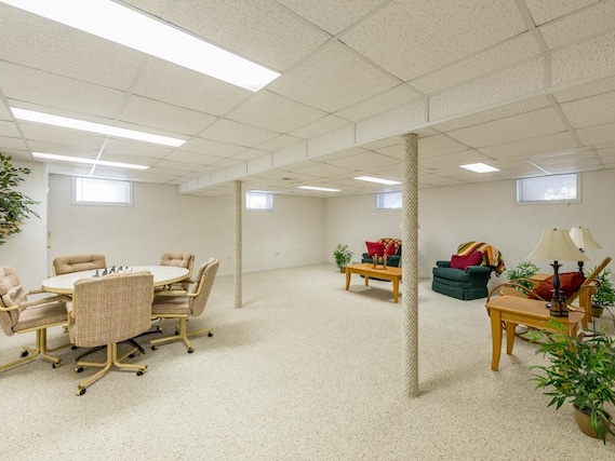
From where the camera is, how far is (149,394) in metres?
2.29

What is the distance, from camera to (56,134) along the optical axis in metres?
3.03

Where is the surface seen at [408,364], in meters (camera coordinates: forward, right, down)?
(2.33, 0.82, 1.10)

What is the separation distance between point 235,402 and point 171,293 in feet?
5.06

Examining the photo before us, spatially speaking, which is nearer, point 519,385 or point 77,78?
point 77,78

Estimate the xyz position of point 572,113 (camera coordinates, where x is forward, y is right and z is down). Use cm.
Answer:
(223, 206, -91)

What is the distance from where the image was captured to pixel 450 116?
213cm

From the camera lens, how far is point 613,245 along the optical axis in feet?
15.6

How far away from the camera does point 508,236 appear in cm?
587

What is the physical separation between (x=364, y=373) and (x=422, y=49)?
2.60m

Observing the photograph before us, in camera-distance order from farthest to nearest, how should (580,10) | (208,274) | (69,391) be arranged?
(208,274) → (69,391) → (580,10)

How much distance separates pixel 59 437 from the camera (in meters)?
1.81

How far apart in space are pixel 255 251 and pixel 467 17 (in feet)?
24.3

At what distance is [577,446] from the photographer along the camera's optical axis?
1.80 metres

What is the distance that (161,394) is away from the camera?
7.53 ft

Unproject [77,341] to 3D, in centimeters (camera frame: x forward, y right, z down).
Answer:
(228, -189, 91)

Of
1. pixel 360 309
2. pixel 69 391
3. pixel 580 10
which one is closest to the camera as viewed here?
pixel 580 10

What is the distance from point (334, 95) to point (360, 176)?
3091 millimetres

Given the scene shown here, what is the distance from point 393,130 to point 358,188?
459cm

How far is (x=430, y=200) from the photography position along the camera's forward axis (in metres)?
7.06

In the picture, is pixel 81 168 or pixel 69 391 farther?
pixel 81 168

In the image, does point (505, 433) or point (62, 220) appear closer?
point (505, 433)

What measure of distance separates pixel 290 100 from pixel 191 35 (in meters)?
0.91
